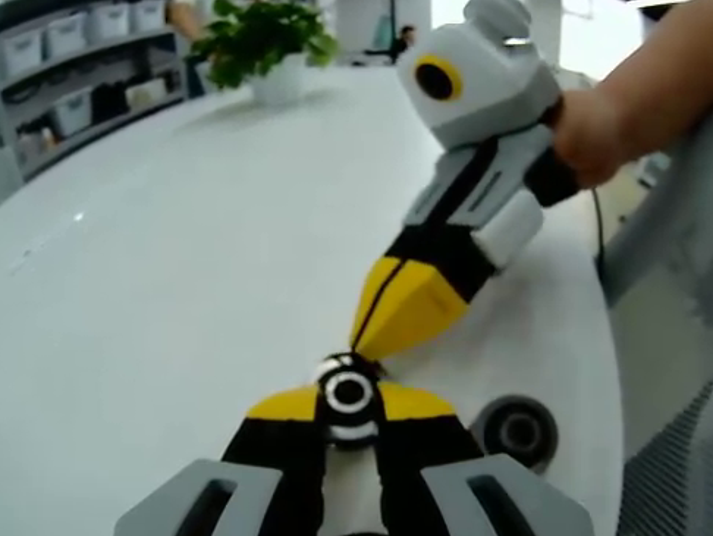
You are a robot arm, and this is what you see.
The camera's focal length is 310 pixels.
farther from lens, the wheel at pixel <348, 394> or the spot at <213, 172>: the spot at <213, 172>
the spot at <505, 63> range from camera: 0.10 m
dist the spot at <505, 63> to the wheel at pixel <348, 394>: 0.16 m
